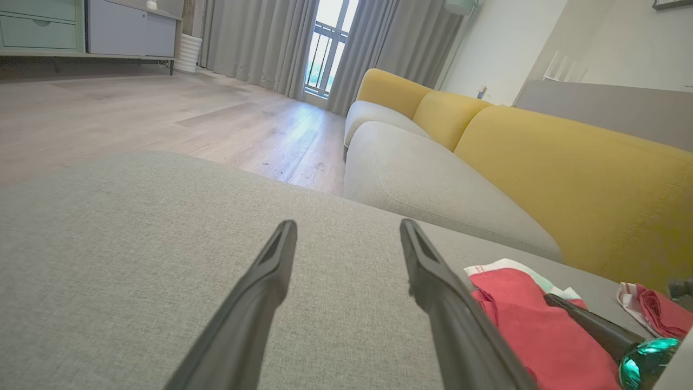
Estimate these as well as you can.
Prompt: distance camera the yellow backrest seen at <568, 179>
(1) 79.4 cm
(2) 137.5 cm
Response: (1)

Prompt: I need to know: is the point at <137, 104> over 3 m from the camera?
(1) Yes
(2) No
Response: (2)

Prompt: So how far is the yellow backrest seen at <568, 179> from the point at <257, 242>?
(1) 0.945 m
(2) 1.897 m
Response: (1)

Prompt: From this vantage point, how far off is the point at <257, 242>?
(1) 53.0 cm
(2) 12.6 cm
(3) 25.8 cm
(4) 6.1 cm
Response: (3)

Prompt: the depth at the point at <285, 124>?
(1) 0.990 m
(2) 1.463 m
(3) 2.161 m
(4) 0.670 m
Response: (3)

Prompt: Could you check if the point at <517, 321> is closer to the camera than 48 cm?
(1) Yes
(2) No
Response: (1)

